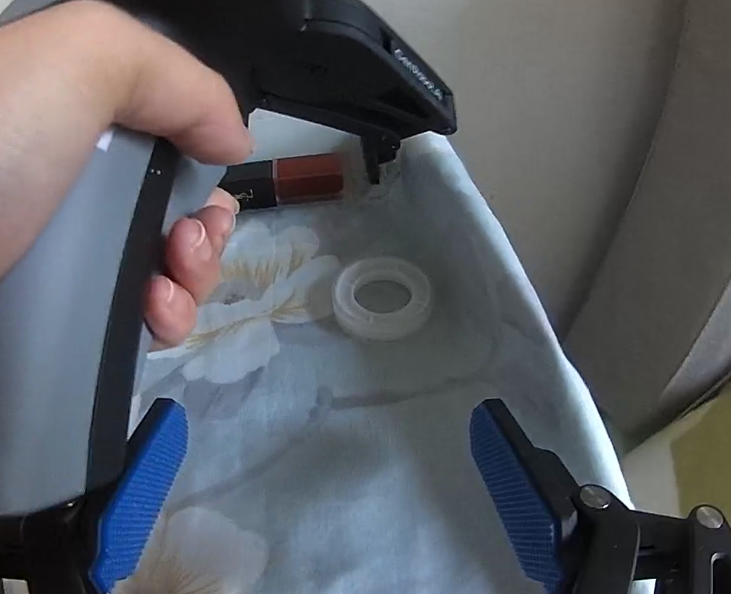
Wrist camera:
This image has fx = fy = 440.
I'm trying to figure out if the spot at pixel x=50, y=510 or the spot at pixel x=236, y=531 is closer to the camera. Which?
=> the spot at pixel x=50, y=510
Please tell me the depth of the spot at pixel x=344, y=194 as seen from the camera. Measure in cm.
=> roughly 26.4 cm
Between the spot at pixel x=582, y=520 and the spot at pixel x=244, y=583, which is at greater depth?
=> the spot at pixel x=244, y=583
